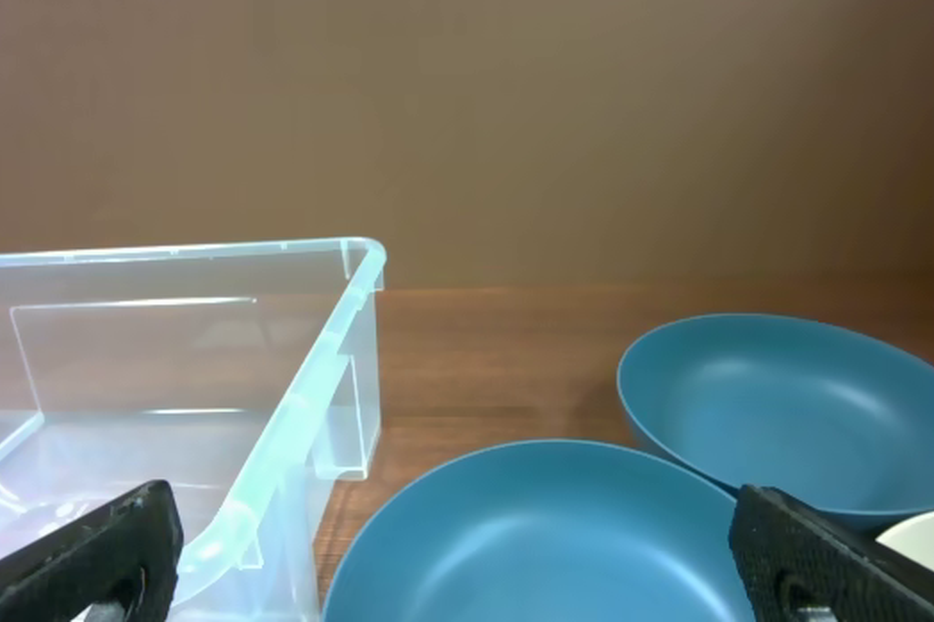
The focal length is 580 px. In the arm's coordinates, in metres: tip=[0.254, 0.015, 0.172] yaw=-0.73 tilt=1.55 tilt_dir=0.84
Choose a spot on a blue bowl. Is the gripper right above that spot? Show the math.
Blue bowl: at (779, 401)
Spot straight below the gripper: below the picture
Error right in the picture ≈ 0.206 m
Error up in the picture ≈ 0.265 m
Picture right, in the arm's axes = (cos(yaw), sin(yaw)) = (cos(-0.73), sin(-0.73)) = (0.745, -0.667)
Picture up, in the arm's axes = (-sin(yaw), cos(yaw)) = (0.667, 0.745)
Move = error right × picture right + error up × picture up = 0.206 × (0.745, -0.667) + 0.265 × (0.667, 0.745) = (0.330, 0.060) m
Target = tip + move = (0.254, 0.015) + (0.330, 0.060) = (0.584, 0.075) m
Length of the move = √(0.330² + 0.060²) = 0.335 m
Lined up (within 0.02 m)? 0.335 ≥ 0.02, so no
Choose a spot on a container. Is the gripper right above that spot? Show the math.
Container: at (116, 369)
Spot straight below the gripper: below the picture
Error right in the picture ≈ -0.274 m
Error up in the picture ≈ 0.291 m
Picture right, in the arm's axes = (cos(yaw), sin(yaw)) = (cos(-0.73), sin(-0.73)) = (0.745, -0.667)
Picture up, in the arm's axes = (-sin(yaw), cos(yaw)) = (0.667, 0.745)
Move = error right × picture right + error up × picture up = -0.274 × (0.745, -0.667) + 0.291 × (0.667, 0.745) = (-0.010, 0.400) m
Target = tip + move = (0.254, 0.015) + (-0.010, 0.400) = (0.244, 0.415) m
Length of the move = √((-0.010)² + 0.400²) = 0.400 m
Lined up (within 0.02 m)? 0.400 ≥ 0.02, so no
